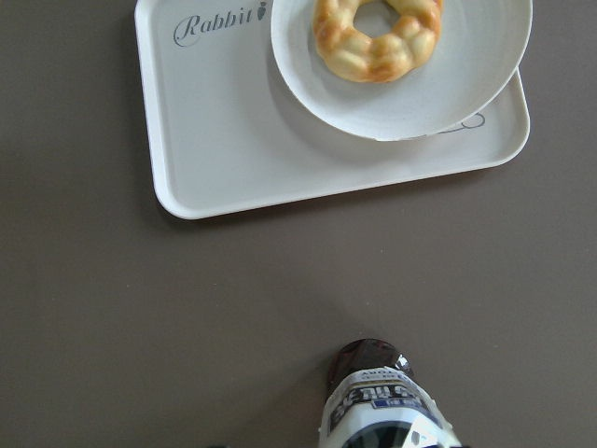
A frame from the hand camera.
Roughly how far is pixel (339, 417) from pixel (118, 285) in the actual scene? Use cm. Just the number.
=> 25.2
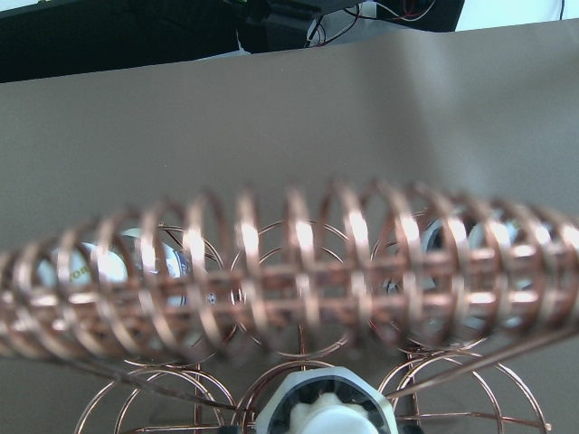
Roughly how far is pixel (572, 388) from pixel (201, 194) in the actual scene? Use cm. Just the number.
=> 35.8
